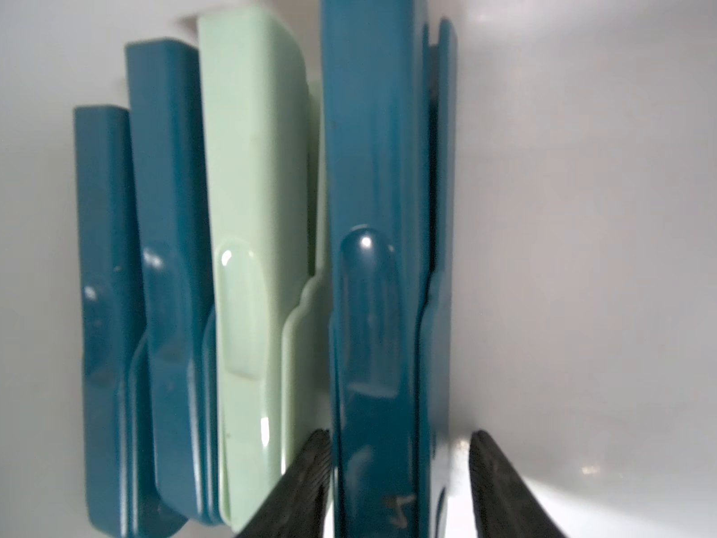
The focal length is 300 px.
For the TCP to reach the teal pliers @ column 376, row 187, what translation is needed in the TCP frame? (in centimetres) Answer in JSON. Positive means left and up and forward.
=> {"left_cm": 0.5, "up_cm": 7.5, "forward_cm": -0.3}
